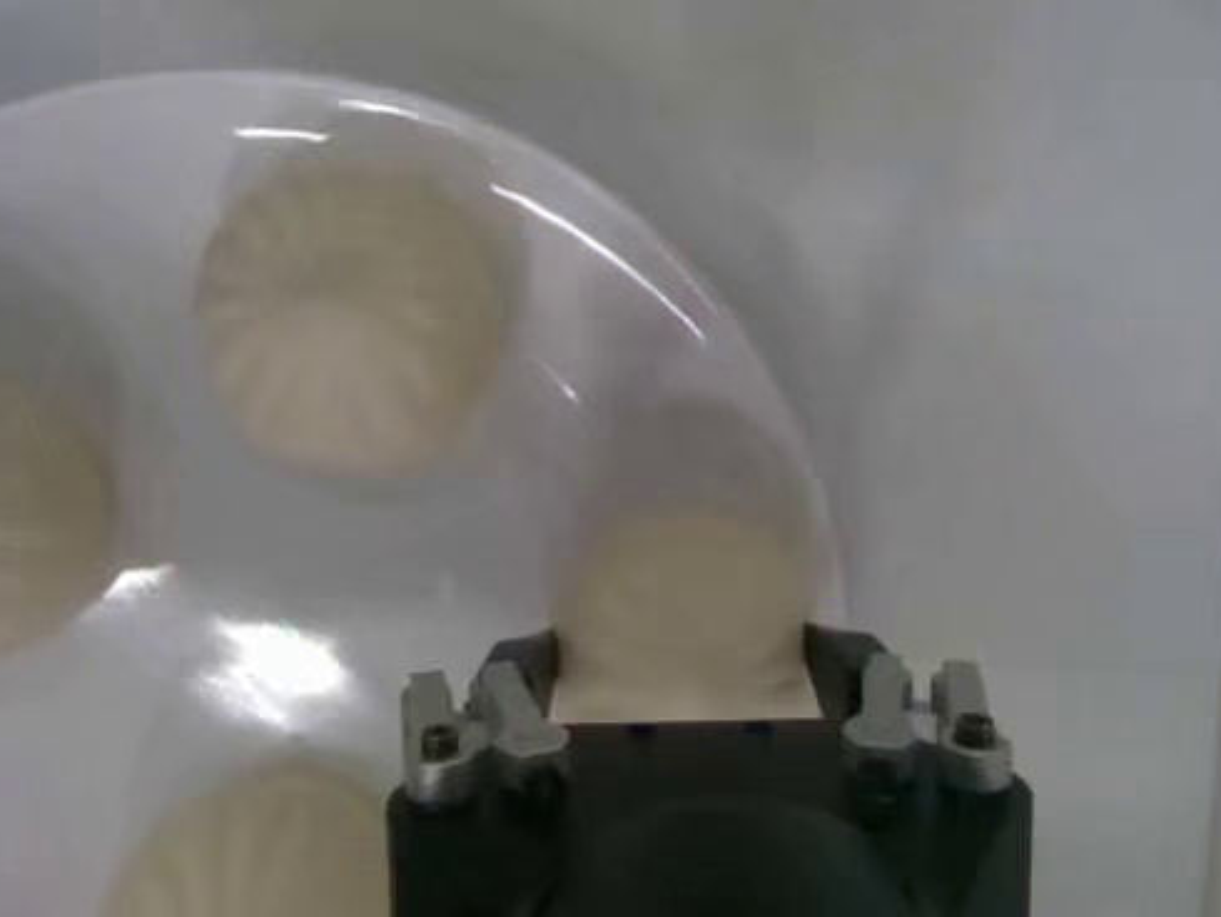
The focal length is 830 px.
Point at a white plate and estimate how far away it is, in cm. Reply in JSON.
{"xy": [300, 586], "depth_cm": 26.5}
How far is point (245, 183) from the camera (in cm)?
25.2
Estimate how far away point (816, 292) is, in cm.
28.4
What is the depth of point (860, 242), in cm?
28.7
